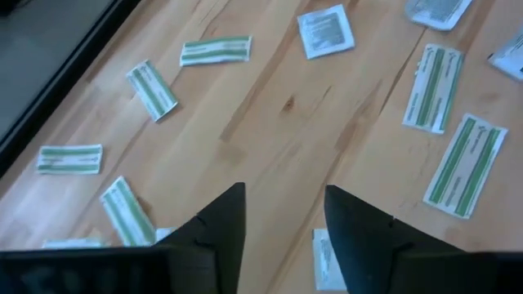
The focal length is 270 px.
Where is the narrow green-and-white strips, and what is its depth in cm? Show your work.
Position in the image: (214, 50)
Edges: (180, 54), (250, 47)
Size in pixels = √((250 - 180)² + (54 - 47)²) = 70 px
Real size ≈ 8.9 cm
Distance = focal length · real size / size in pixels = 270 · 8.9 / 70 = 34.3 cm
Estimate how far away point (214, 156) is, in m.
0.28
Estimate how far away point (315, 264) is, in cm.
22.4
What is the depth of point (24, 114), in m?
0.33
